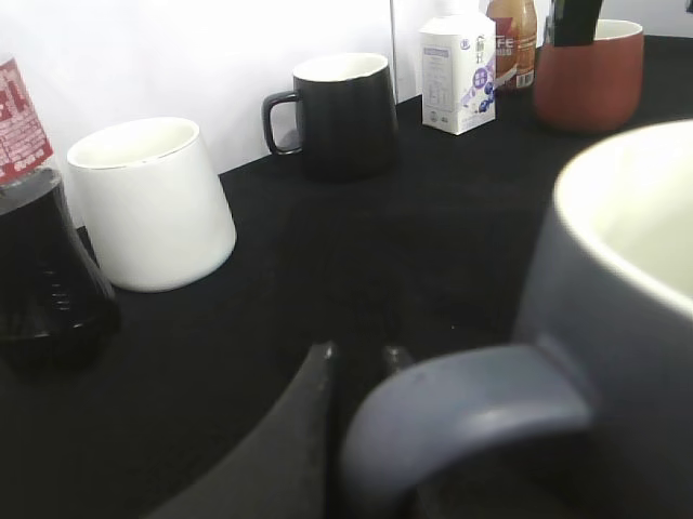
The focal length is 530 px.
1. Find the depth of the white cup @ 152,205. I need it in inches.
~12.2 inches.
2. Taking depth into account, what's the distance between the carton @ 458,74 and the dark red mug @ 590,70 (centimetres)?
~10.7 centimetres.
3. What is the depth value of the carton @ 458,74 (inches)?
~18.7 inches.
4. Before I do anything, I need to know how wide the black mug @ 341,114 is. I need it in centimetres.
~11.0 centimetres.
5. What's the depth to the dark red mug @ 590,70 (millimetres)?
~439 millimetres.
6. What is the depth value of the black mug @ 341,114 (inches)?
~16.5 inches.
